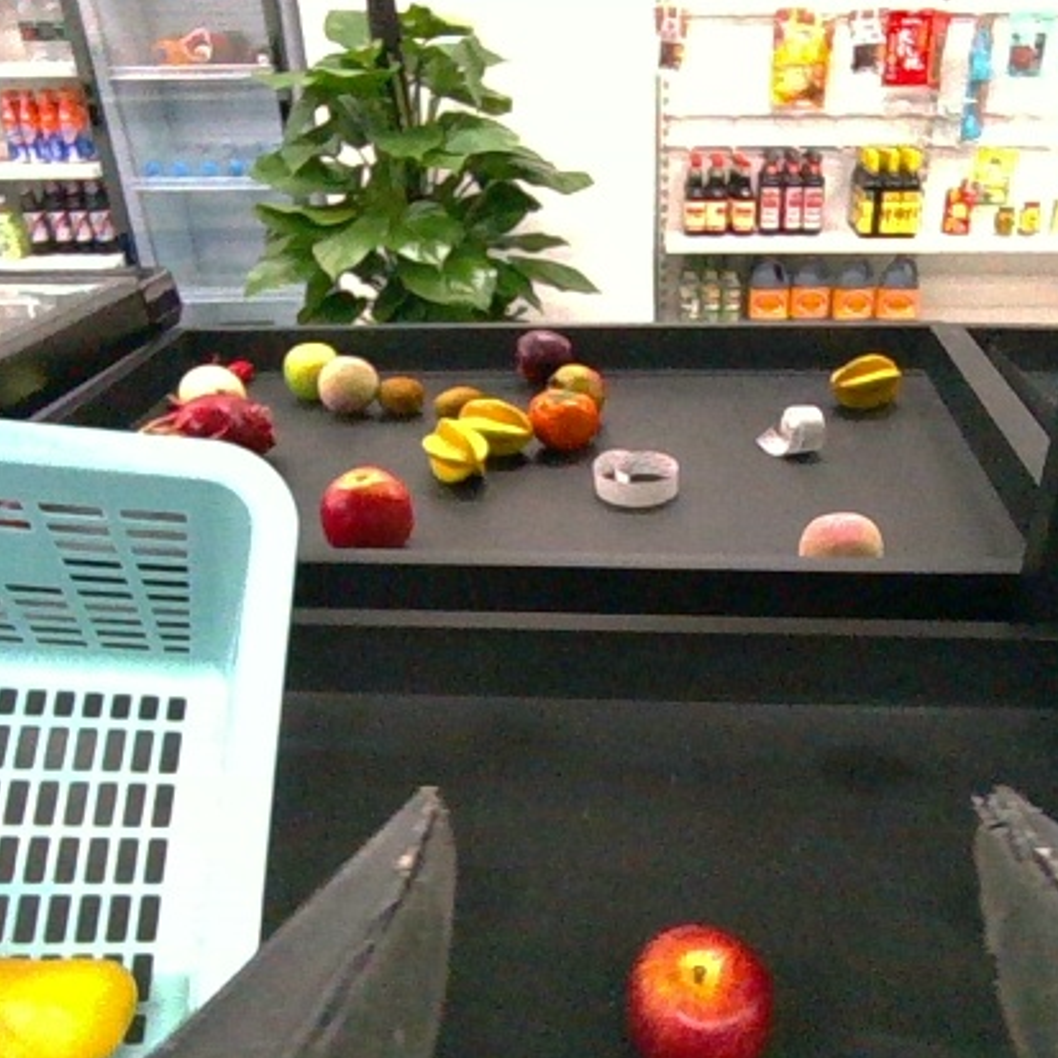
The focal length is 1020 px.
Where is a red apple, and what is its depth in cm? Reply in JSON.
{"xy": [700, 1002], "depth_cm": 52.8}
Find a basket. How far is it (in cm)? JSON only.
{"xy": [24, 700], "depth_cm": 50.2}
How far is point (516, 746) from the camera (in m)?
0.791
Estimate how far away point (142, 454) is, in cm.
39.3
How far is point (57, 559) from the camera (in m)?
0.436
